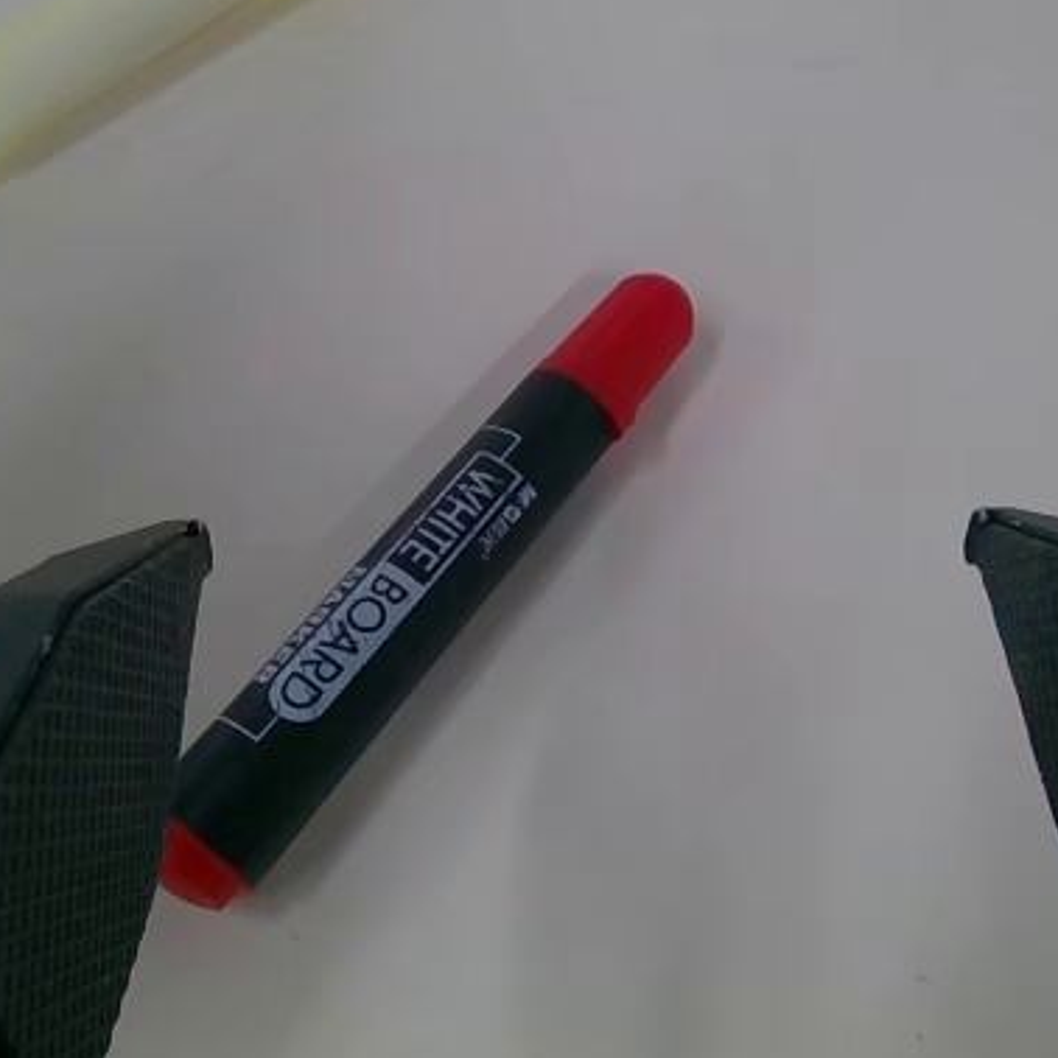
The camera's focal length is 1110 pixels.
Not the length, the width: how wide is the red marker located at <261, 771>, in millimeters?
18 millimeters.
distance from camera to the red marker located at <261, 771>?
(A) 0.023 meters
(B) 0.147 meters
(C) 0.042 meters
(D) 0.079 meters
(B)
